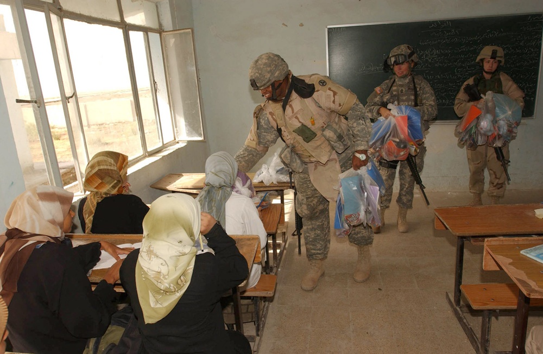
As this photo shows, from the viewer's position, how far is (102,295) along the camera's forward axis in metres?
1.72

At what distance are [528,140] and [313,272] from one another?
354 centimetres

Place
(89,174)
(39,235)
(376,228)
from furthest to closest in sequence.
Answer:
(376,228) > (89,174) > (39,235)

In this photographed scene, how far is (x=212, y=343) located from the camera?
1.44 m

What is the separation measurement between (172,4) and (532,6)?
419cm

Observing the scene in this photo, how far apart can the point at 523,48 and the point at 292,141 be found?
3.47 meters

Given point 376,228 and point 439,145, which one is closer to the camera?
point 376,228

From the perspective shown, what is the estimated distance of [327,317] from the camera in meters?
2.74

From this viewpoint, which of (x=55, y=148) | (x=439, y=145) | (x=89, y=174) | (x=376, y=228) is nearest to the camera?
(x=89, y=174)

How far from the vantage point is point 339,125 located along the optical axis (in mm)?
2852

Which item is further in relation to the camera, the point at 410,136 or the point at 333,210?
the point at 333,210

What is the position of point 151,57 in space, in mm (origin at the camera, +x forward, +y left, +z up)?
(4582, 1429, 1429)

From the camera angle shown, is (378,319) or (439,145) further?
(439,145)

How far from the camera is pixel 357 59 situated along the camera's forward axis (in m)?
4.80

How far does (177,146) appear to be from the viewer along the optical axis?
15.8 ft

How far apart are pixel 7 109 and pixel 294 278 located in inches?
95.1

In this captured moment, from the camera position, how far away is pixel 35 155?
8.79ft

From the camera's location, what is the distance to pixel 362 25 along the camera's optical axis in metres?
4.69

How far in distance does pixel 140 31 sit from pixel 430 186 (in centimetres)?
409

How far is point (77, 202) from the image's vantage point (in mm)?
2953

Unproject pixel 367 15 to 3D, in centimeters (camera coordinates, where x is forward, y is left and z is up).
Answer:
(468, -117, 197)

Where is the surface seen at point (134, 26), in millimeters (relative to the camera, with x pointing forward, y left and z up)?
(4082, 1458, 1597)

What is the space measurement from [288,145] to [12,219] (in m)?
1.85
